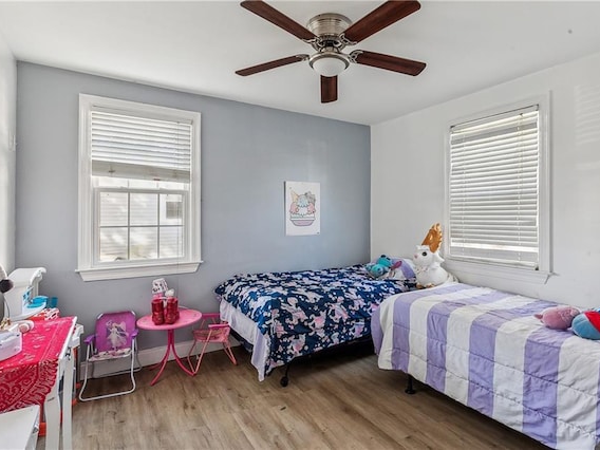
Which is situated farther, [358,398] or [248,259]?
[248,259]

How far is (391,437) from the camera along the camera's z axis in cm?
213

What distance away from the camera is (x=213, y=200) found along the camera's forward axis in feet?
11.6

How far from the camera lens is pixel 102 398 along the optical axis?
8.66ft

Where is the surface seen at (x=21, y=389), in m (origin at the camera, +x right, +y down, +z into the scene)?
(-1.10, 0.65, 1.42)

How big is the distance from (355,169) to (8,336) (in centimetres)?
373

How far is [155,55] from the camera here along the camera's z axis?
8.48ft

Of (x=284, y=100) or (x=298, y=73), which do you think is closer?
(x=298, y=73)

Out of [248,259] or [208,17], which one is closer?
[208,17]

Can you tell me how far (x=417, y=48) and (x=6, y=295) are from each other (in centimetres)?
306

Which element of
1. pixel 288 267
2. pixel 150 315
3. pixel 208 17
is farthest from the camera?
pixel 288 267

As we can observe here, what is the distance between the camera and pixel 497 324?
2.11 metres

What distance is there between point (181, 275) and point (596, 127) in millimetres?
3622

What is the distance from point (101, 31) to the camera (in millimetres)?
2274

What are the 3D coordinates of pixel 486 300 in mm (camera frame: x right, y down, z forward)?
(1431, 580, 2620)

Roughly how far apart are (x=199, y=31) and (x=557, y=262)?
10.3 ft

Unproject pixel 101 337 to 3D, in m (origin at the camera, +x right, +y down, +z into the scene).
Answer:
(-1.64, 0.93, 2.94)

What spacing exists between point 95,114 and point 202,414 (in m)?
2.56

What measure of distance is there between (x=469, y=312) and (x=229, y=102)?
2.92 m

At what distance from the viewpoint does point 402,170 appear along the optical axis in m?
4.08

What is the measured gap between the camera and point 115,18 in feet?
6.96

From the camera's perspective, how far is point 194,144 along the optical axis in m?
3.43

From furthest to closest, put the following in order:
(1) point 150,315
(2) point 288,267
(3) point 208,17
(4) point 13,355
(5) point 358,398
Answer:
(2) point 288,267 → (1) point 150,315 → (5) point 358,398 → (3) point 208,17 → (4) point 13,355
